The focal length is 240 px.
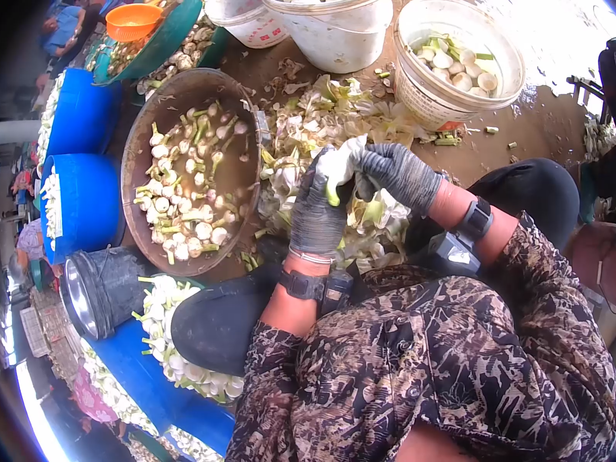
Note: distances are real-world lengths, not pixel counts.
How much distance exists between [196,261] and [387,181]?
2.098 feet

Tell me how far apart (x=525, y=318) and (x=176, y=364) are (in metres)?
0.860

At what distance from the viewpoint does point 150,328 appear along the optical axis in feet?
2.202

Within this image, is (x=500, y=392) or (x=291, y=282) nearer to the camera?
(x=500, y=392)

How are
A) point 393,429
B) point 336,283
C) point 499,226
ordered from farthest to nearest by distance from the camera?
point 336,283 → point 499,226 → point 393,429

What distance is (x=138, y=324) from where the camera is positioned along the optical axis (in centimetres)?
67.0

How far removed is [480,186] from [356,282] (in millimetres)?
267

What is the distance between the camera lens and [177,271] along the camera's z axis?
0.659 m

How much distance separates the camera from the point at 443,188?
24.0 centimetres

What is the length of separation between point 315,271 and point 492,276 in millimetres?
246

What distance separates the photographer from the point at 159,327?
0.669 metres

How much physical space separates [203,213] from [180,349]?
46.8cm

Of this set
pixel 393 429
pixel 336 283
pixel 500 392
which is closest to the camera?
pixel 500 392

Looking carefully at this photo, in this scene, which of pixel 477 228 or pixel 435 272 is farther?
pixel 435 272

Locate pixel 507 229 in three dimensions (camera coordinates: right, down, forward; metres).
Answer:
(0.236, -0.004, 0.209)

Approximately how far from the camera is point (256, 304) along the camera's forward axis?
41.1cm

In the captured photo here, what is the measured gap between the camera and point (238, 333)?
361 mm

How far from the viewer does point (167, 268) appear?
2.196 ft

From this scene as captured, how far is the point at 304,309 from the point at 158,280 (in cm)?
60.9

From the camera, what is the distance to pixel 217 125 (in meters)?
0.665

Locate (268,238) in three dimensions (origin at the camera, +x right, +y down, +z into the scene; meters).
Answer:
(-0.118, 0.023, 0.712)

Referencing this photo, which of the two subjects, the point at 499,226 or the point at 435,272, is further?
the point at 435,272

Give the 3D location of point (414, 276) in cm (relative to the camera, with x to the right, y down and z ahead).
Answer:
(15.8, 6.8, 32.3)
